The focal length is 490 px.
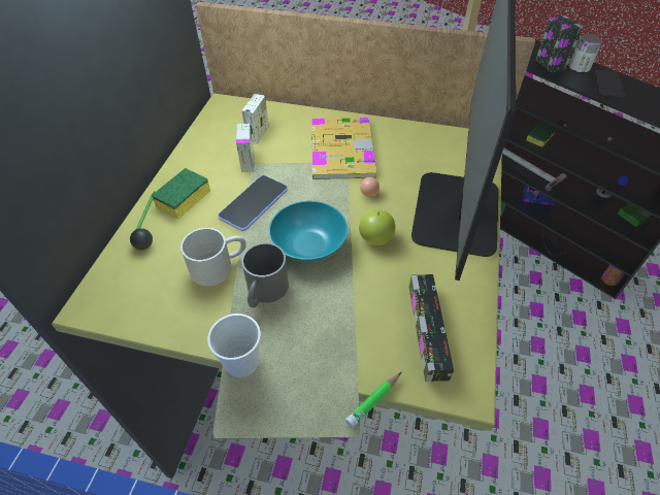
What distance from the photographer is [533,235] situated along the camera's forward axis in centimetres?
225.3

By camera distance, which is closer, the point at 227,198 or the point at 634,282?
the point at 227,198

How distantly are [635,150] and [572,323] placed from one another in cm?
69.7

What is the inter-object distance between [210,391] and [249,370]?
108.8 centimetres

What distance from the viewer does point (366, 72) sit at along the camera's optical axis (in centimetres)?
121.3

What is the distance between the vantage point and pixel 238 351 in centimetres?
83.1

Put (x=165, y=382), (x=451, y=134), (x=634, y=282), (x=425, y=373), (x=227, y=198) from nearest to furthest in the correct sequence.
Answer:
(x=425, y=373), (x=227, y=198), (x=451, y=134), (x=165, y=382), (x=634, y=282)

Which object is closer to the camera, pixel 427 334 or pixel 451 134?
pixel 427 334

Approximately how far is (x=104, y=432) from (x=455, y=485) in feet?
3.901

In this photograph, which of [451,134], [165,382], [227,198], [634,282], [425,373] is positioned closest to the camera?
[425,373]

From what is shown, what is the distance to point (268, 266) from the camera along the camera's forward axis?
936 millimetres

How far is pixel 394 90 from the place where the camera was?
48.44 inches

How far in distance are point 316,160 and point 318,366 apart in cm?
50.9

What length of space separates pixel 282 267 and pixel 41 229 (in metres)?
0.411

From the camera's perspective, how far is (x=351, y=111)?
1.309 metres

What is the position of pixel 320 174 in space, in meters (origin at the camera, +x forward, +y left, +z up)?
(1.106, 0.022, 0.164)

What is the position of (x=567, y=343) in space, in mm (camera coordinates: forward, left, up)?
(1903, -921, -373)

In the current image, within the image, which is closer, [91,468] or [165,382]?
[91,468]

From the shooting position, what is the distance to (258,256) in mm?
906

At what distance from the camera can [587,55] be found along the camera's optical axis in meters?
1.694

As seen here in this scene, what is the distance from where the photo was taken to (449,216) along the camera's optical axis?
1.027 meters

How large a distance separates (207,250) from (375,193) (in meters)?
0.372

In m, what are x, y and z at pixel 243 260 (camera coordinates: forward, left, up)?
(0.866, 0.152, -0.023)
